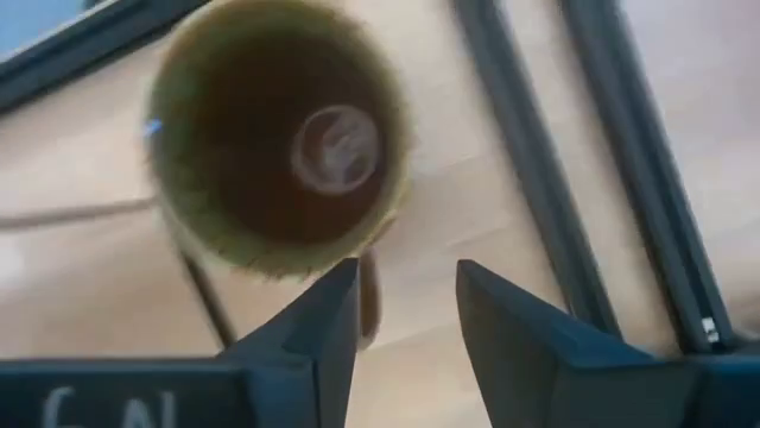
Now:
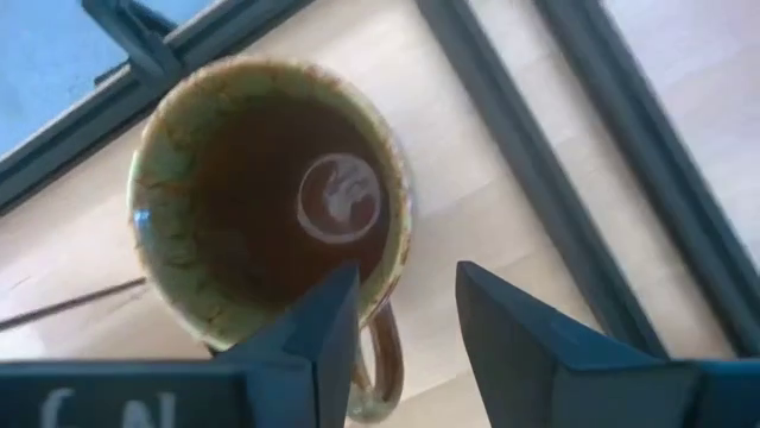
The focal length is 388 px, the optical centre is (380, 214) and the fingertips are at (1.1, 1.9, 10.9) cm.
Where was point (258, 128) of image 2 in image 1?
[270, 64]
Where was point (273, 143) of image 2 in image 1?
[282, 82]
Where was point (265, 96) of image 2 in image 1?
[283, 32]
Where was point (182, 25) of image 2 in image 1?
out of view
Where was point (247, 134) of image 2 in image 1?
[259, 68]
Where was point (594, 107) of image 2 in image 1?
[591, 96]
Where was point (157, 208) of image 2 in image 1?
[169, 125]
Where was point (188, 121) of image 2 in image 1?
[205, 46]
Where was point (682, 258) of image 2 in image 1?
[644, 242]
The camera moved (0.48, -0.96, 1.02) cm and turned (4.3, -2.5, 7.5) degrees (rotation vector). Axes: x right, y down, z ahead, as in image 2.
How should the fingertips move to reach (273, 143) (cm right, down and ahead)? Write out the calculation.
Same point in image 1: (282, 82)
Lens distortion: small
With the camera's turn undone = (282, 82) rotated by (-4.3, 2.5, -7.5) degrees = (288, 127)
Shift in y = 127 - 143 = -16 px
Pixels from centre = 127 - 214 = -87 px
Depth = (focal length * move down - pixels from centre * move ahead) / shift = (388 * (-0.96) - (-87) * 1.02) / (-16) = (-372.48 - (-88.74)) / (-16) = -283.74 / (-16) = 17.7 cm
Right of the camera = (x - centre x) * depth / focal length = (273 - 380) * 17.7 / 388 = -4.9 cm
Down from the camera = (y - centre y) * depth / focal length = (143 - 214) * 17.7 / 388 = -3.2 cm
Offset = (right, down, depth) - fingertips = (-4.9, -3.2, 17.7) - (1.1, 1.9, 10.9) = (-6.0, -5.1, 6.8) cm
Between the fingers? no
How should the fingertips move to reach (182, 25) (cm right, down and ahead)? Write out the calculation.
Same point in image 1: out of view, so can't triangulate
Estimated depth ~ 22.4 cm
Right of the camera ~ -11.6 cm
Down from the camera ~ -11.0 cm
Offset = (right, down, depth) - fingertips = (-11.6, -11.0, 22.4) - (1.1, 1.9, 10.9) = (-12.7, -12.9, 11.5) cm
Between the fingers? no
